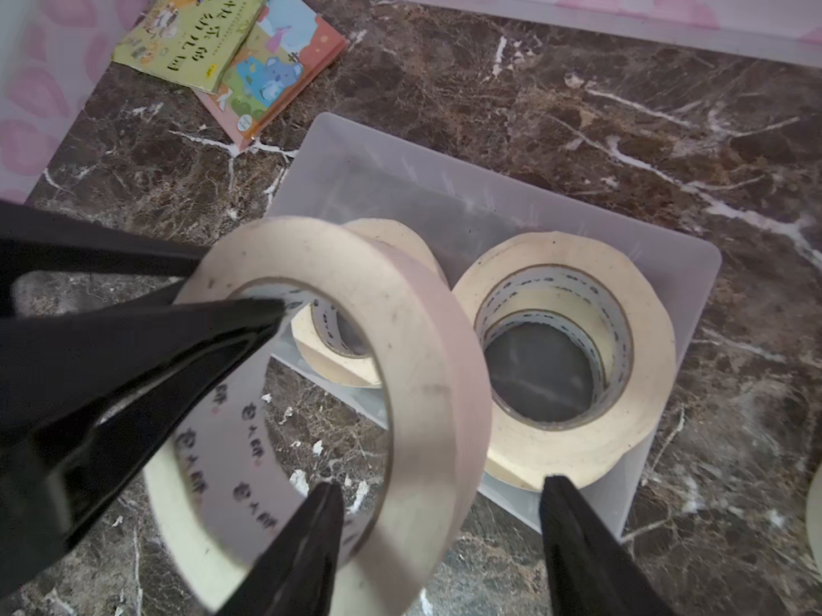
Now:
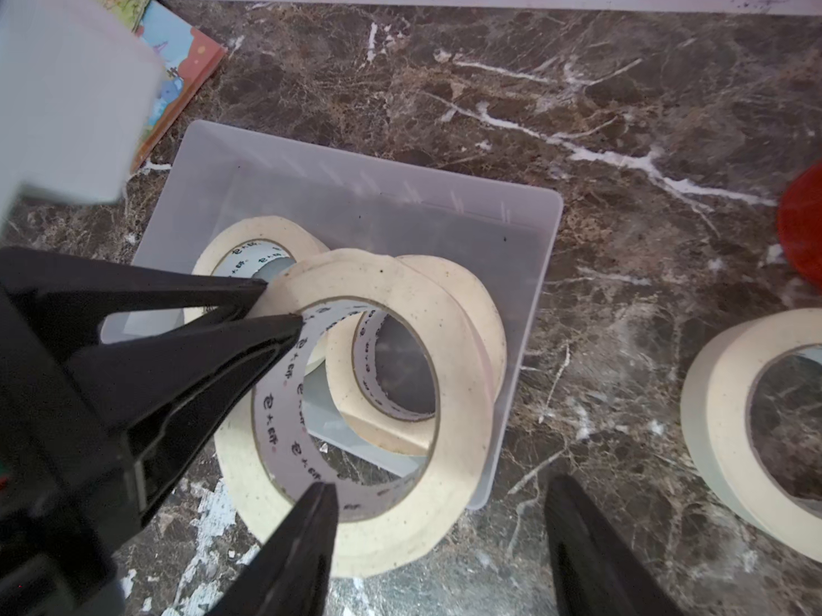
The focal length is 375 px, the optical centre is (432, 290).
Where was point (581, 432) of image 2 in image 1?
[688, 505]
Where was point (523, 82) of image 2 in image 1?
[660, 121]
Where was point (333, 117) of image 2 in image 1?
[450, 127]
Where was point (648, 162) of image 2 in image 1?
[796, 229]
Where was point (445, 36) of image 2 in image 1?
[579, 61]
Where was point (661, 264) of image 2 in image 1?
[800, 342]
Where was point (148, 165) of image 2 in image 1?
[257, 144]
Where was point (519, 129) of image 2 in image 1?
[651, 170]
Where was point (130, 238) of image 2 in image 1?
[232, 214]
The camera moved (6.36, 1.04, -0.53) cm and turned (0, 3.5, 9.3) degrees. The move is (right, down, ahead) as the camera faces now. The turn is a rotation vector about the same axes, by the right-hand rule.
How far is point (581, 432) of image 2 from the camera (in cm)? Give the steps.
Match in image 1: (688, 505)
Lens distortion: small, but non-square pixels can throw off triangulation
Depth ≈ 24.3 cm
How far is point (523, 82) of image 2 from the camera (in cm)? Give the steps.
Match in image 1: (660, 121)
Lens distortion: small, but non-square pixels can throw off triangulation
Depth ≈ 30.8 cm
